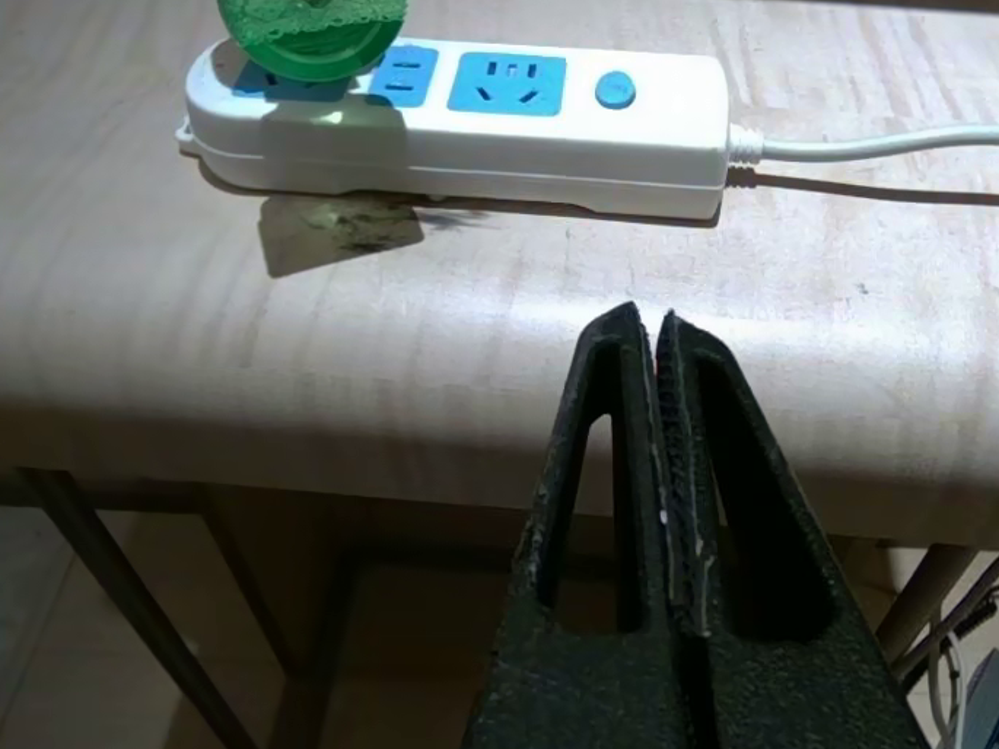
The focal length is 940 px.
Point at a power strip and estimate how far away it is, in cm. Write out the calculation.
Pixel: (543, 124)
Edge pixels: (187, 104), (729, 140)
Apparent size = sqrt((729 - 187)^2 + (140 - 104)^2) = 543 px
Physical size ≈ 17.0 cm
Depth = focal length * physical size / apparent size = 940 * 17.0 / 543 = 29.4 cm
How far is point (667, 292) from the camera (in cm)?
28.8
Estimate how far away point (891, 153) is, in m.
0.322
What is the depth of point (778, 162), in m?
0.322
